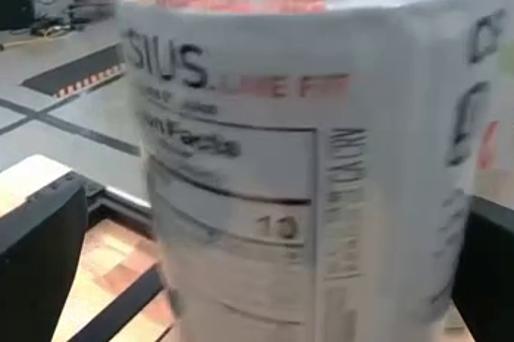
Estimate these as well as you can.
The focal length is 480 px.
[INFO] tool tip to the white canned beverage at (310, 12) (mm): 67
